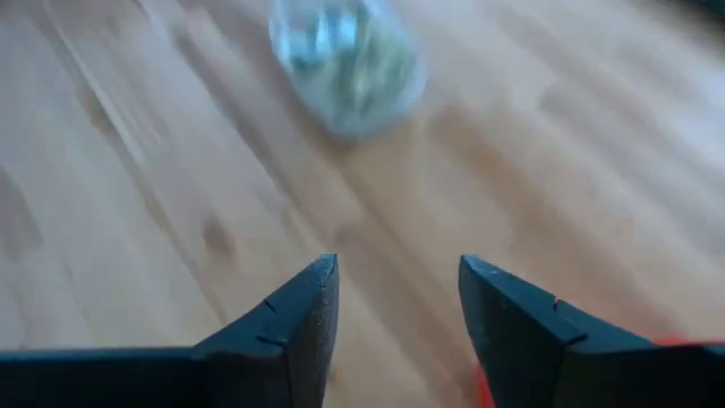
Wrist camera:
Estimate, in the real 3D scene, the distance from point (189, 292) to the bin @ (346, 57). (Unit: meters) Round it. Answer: About 0.22m, straight-line.
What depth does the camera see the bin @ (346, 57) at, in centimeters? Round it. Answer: It's about 30cm away.
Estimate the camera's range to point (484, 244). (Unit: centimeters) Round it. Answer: Point (484, 244) sits about 27cm away.
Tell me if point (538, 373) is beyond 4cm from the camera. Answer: yes
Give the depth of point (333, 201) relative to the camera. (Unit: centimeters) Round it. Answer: 29cm.
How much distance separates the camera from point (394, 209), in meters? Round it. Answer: I'd say 0.28m.
